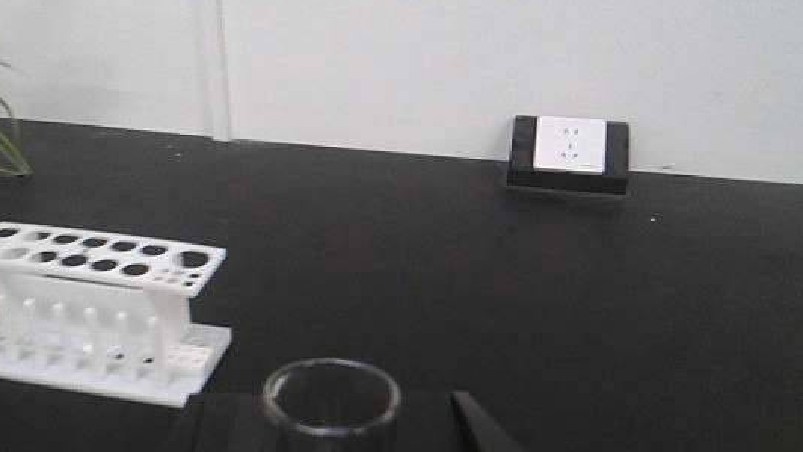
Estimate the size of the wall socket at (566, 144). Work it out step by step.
Real size ≈ 8.6 cm
Edges: (536, 142), (605, 147)
Size in pixels = √((605 − 536)² + (147 − 142)²) = 69 px
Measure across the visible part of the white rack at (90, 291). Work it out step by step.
Real size ≈ 13.6 cm
Edges: (77, 389), (98, 232)
Size in pixels = √((98 − 77)² + (389 − 232)²) = 158 px
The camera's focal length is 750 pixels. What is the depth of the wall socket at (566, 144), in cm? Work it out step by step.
Depth = focal length × real size ÷ size in pixels = 750 × 8.6 ÷ 69 = 93.5 cm
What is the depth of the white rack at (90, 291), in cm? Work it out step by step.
Depth = focal length × real size ÷ size in pixels = 750 × 13.6 ÷ 158 = 64.6 cm
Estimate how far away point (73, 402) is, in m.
0.607
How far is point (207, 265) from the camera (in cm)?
61.8
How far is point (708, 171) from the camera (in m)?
1.003
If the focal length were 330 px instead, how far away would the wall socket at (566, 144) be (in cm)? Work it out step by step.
Depth = focal length × real size ÷ size in pixels = 330 × 8.6 ÷ 69 = 41.1 cm
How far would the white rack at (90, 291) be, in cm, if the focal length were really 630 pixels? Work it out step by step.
Depth = focal length × real size ÷ size in pixels = 630 × 13.6 ÷ 158 = 54.2 cm
